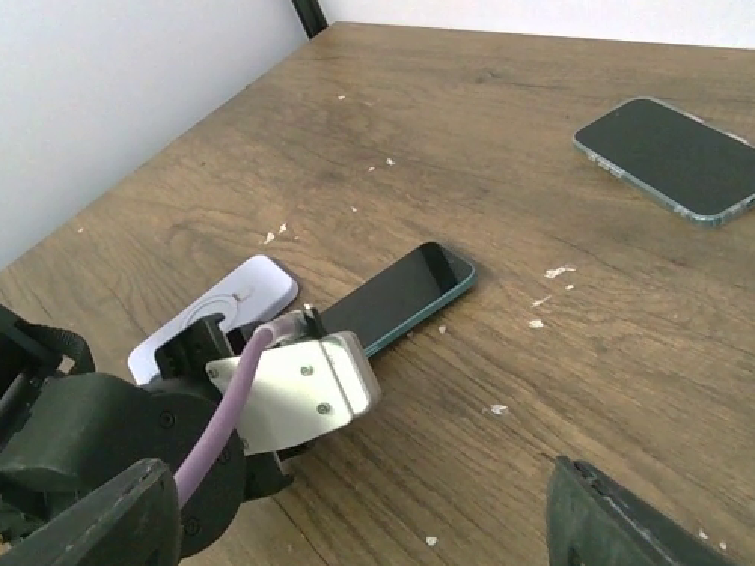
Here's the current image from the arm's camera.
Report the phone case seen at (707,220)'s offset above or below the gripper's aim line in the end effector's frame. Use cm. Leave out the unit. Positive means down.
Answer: 5.1
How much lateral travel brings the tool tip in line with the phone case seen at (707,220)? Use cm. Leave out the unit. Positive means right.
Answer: 22.3
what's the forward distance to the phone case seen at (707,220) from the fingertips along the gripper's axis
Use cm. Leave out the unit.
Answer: 29.0
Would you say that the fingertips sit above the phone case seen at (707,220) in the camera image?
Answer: no
